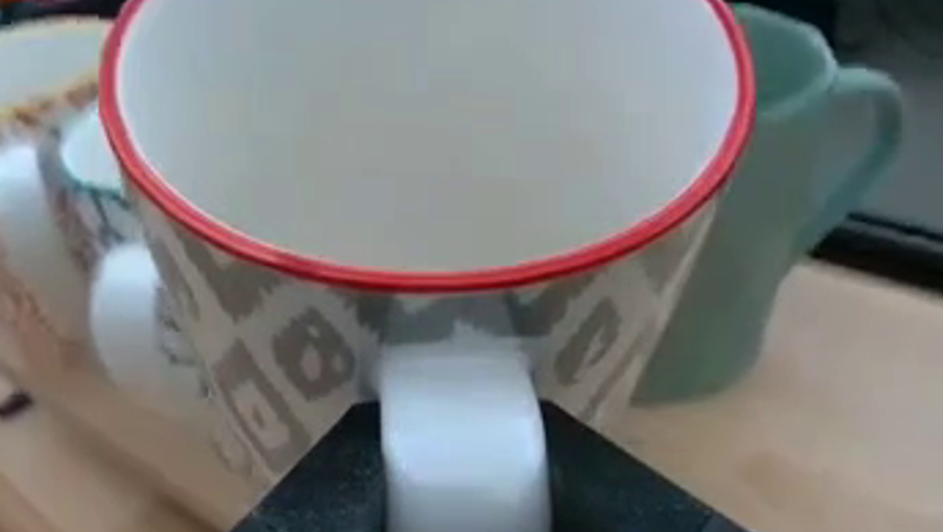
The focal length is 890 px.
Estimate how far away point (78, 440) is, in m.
0.37
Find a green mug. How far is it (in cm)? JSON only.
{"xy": [796, 193], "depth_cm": 23.8}
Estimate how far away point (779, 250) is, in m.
0.25
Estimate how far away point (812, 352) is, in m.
0.29
